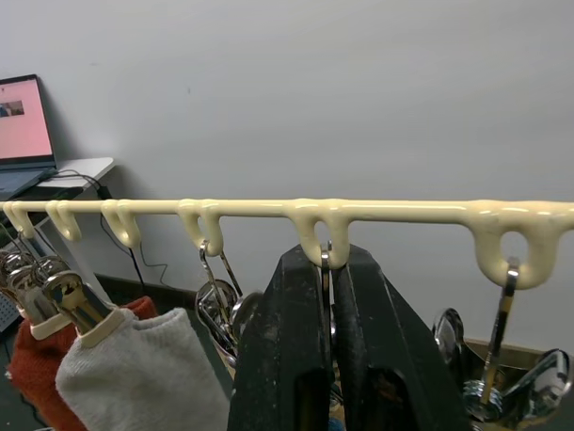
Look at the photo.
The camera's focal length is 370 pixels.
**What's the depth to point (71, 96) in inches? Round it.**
The camera is 35 in from point (71, 96).

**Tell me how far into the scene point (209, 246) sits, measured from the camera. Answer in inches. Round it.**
4 in, roughly.

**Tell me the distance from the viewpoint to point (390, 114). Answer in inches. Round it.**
It's about 26 in away.

